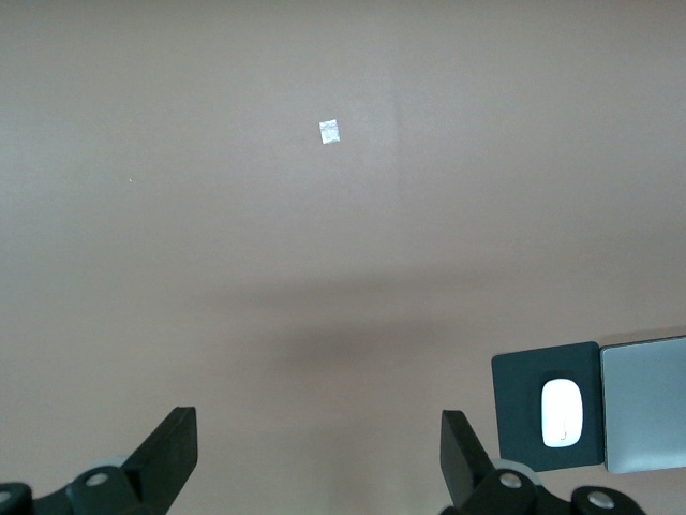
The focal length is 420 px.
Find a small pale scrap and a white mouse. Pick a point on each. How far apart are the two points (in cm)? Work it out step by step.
Small pale scrap: at (329, 128), depth ≈ 57.7 cm
White mouse: at (561, 397), depth ≈ 62.3 cm
Difference in the image plane ≈ 52.3 cm
Depth difference = 62.3 - 57.7 = 4.6 cm
Straight-line distance = √(difference in the image plane² + depth difference²) = √(52.3² + 4.6²) = 52.5 cm
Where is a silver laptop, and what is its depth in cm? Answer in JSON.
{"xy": [644, 374], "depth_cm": 62.3}
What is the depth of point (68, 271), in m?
0.618
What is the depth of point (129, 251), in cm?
61.2
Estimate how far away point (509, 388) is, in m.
0.634
